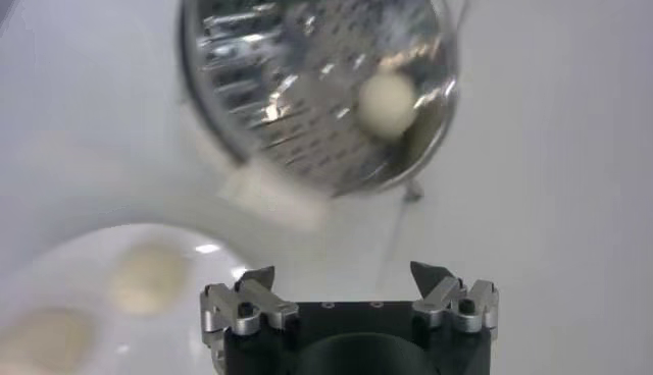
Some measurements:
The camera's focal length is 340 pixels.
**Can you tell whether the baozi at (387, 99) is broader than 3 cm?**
Yes.

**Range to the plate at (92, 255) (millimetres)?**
378

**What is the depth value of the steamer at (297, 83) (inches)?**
14.5

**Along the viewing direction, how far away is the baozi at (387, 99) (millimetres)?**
399

